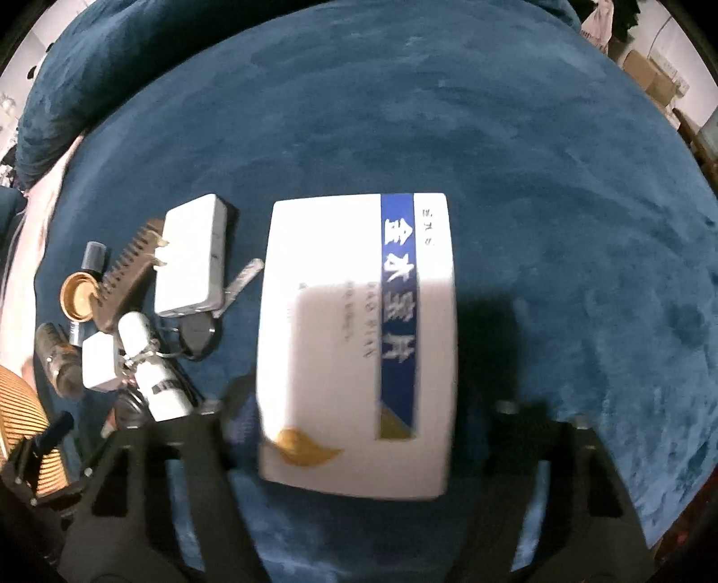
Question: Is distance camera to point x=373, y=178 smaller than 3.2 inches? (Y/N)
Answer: N

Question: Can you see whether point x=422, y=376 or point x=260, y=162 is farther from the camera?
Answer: point x=260, y=162

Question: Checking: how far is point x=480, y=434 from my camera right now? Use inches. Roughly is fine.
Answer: 3 inches

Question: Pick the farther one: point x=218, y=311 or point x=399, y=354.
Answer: point x=218, y=311

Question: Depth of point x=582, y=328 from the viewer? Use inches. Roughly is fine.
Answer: 4 inches

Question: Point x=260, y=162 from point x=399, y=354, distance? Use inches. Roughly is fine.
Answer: 6 inches

